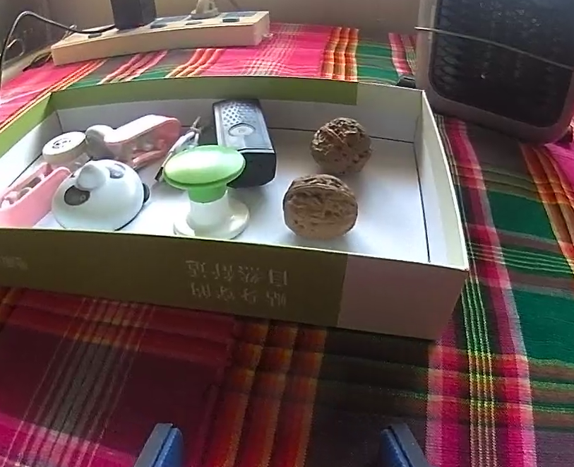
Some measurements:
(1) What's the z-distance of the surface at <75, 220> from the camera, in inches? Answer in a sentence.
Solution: The surface at <75, 220> lies at roughly 7.0 in from the camera.
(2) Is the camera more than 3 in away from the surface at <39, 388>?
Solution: Yes
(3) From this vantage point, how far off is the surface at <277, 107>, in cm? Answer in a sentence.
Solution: The surface at <277, 107> lies at roughly 24.9 cm from the camera.
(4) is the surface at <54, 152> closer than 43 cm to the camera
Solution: Yes
